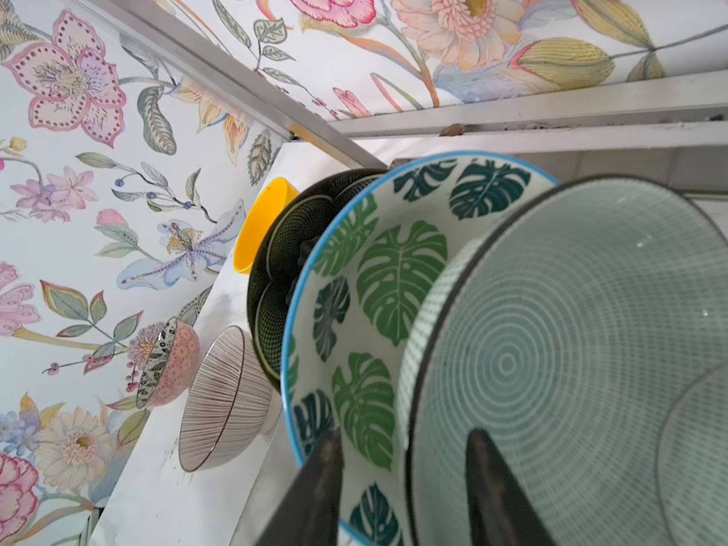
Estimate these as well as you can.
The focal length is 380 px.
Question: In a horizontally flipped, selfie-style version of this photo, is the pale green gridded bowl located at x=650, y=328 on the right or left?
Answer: left

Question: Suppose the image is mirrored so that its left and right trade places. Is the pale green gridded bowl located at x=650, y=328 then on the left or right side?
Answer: left

